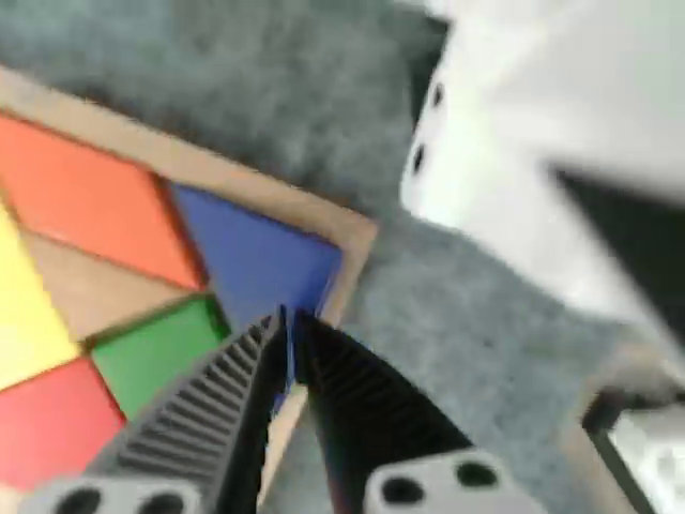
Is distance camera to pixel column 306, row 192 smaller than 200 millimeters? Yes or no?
Yes
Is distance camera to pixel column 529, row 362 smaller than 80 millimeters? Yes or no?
No
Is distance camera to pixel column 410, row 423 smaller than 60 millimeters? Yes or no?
No
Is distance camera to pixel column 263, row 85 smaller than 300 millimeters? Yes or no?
Yes
